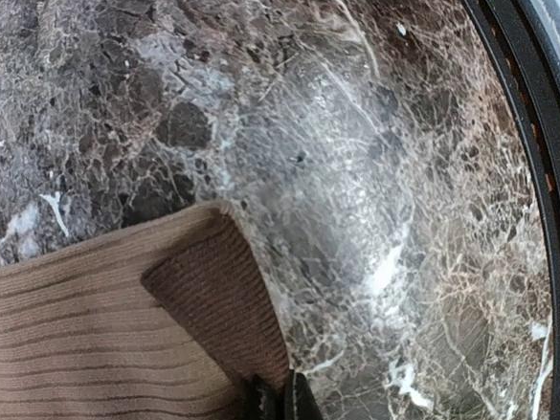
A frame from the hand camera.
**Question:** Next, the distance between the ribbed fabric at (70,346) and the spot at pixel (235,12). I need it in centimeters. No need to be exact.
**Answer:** 13 cm

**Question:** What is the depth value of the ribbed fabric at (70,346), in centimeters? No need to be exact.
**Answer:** 9 cm

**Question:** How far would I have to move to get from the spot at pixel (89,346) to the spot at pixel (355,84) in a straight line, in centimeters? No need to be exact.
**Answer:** 12 cm

